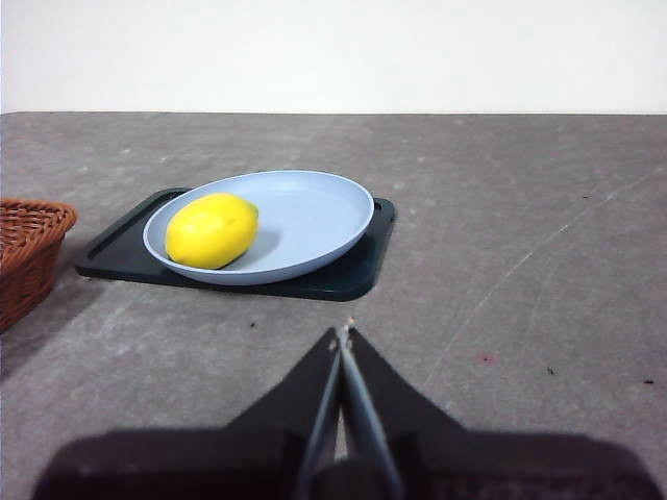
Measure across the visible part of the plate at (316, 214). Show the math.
Physical span ~ 18.8 cm
Edges: (145, 244), (373, 212)
Span in pixels = sqrt((373 - 145)**2 + (244 - 212)**2) = 230 px
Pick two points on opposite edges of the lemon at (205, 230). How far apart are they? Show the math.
Physical span ~ 6.6 cm
Edges: (167, 230), (255, 230)
Span in pixels = 255 - 167 = 88 px
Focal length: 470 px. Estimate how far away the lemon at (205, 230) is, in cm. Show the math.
Depth = focal length * physical span / span in pixels = 470 * 6.6 / 88 = 35.2 cm
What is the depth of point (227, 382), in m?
0.290
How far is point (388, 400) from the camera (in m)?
0.089
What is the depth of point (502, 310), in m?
0.330
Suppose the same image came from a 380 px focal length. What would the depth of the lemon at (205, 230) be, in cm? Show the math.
Depth = focal length * physical span / span in pixels = 380 * 6.6 / 88 = 28.5 cm
